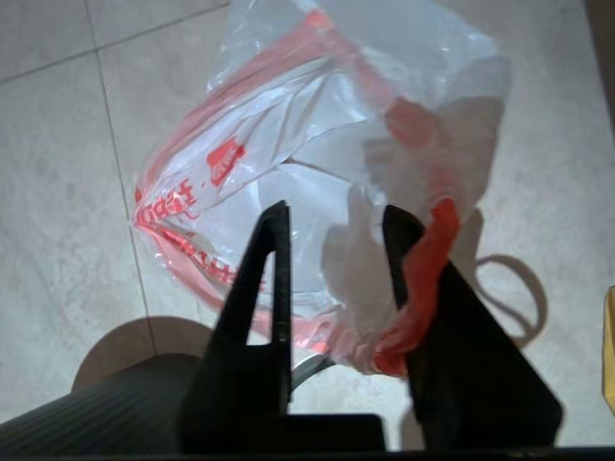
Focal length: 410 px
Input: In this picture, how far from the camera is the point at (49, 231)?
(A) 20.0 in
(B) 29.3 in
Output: A
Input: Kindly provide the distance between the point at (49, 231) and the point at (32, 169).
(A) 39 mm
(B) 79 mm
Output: B
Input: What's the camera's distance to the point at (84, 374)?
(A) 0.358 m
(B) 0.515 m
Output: B
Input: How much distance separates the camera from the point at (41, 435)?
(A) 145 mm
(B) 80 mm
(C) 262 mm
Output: C
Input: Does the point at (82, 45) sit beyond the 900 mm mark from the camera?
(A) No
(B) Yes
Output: A
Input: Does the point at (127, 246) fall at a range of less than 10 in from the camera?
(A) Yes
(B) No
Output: B
